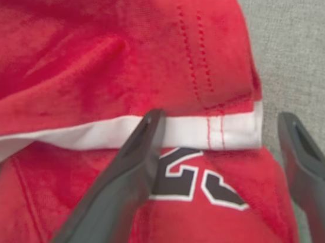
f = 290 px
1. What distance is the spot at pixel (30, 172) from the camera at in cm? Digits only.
12.7
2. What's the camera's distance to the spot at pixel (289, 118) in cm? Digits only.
9.6
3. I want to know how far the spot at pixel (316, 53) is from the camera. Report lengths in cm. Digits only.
14.0
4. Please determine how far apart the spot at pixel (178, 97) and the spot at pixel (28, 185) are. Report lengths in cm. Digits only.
6.9
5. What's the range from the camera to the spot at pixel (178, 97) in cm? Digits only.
10.2
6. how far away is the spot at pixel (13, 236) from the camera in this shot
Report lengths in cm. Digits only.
11.9
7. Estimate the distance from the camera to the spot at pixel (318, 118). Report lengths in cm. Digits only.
12.0
